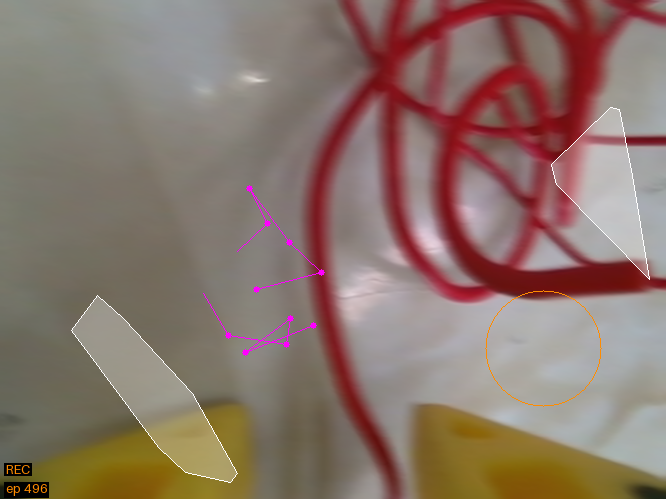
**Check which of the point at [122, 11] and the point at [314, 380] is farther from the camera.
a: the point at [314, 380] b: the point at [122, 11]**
a

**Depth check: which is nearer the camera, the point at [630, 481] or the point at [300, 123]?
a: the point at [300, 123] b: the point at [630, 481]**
b

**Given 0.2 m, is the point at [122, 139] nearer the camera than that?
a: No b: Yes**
b

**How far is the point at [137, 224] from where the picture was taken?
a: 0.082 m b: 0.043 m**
a

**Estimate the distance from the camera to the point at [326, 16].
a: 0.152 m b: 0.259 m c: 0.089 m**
c

